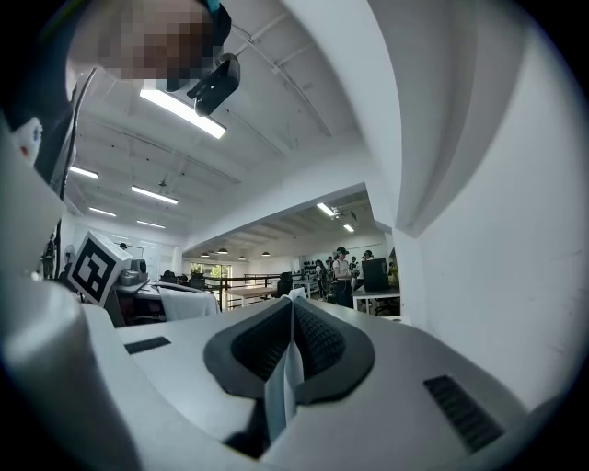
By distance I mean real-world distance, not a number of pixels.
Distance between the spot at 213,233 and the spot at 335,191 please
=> Best guess: 3.53 m.
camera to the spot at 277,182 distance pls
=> 2.44 m, roughly.
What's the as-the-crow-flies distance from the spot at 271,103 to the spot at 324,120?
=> 0.80 m
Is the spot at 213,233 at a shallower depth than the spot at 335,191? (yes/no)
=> no
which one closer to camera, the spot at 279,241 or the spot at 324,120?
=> The spot at 324,120 is closer.
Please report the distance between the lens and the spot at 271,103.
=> About 1.54 m from the camera.
